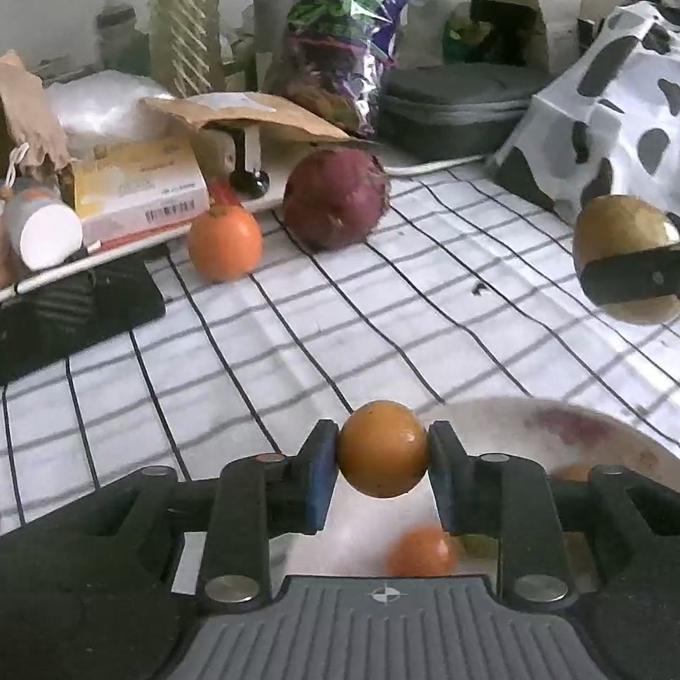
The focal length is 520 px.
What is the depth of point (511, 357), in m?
0.314
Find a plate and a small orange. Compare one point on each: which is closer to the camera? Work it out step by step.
Plate: at (635, 437), depth ≈ 23.2 cm
Small orange: at (382, 449), depth ≈ 13.3 cm
Compare the depths: 13.3 < 23.2
Answer: small orange
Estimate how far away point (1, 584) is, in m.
0.050
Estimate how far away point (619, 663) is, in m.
0.043
